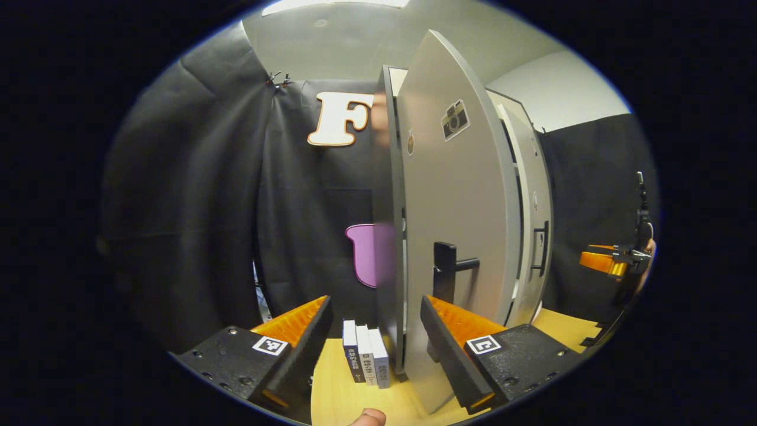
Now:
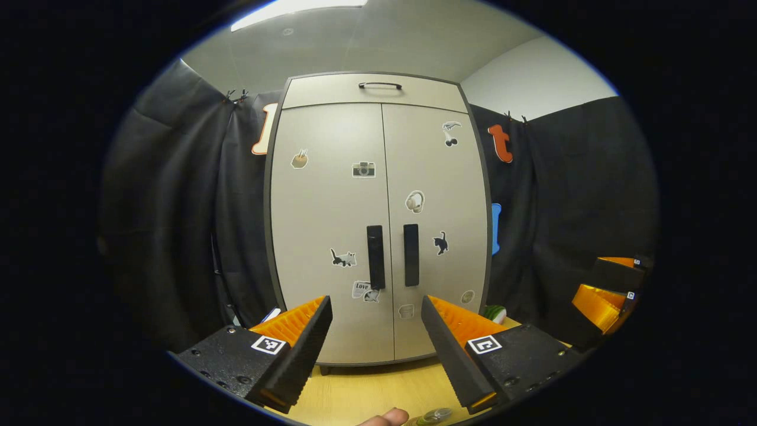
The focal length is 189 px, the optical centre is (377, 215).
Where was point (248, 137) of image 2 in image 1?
[297, 125]
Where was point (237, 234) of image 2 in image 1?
[285, 237]
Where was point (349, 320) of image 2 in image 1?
hidden
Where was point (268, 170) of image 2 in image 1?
[395, 161]
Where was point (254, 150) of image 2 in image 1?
[311, 140]
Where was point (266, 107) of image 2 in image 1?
[320, 95]
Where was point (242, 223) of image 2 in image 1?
[292, 225]
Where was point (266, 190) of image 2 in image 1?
[396, 184]
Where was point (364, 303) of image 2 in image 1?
hidden
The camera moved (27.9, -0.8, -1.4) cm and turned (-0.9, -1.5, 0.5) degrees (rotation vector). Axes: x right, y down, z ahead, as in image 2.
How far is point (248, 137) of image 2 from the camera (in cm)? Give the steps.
In image 1: (297, 125)
Lens distortion: too large to triangulate
Estimated depth ~ 62.9 cm
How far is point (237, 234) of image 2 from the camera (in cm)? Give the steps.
In image 1: (285, 237)
Lens distortion: too large to triangulate
Estimated depth ~ 63.4 cm
